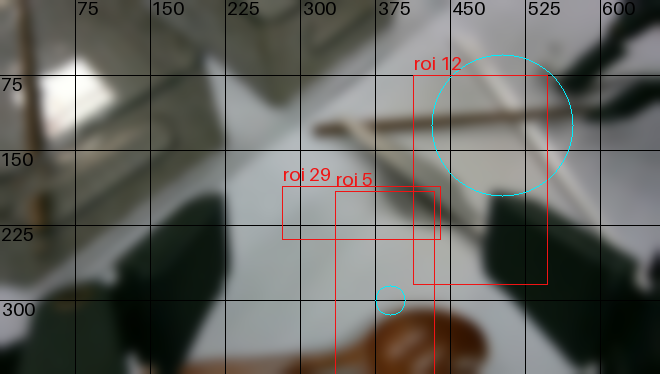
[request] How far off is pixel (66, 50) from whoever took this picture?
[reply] 269mm
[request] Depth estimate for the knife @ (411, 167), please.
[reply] 226mm
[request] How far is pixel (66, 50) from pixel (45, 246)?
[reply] 178mm
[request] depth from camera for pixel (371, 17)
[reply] 273mm
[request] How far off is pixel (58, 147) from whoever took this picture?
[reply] 147mm
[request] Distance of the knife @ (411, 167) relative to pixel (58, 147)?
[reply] 191mm
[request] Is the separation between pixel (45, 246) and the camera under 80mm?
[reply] no
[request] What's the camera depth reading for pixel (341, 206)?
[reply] 229mm
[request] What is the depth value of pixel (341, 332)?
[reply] 195mm
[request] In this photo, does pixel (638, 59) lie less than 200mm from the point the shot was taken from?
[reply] no
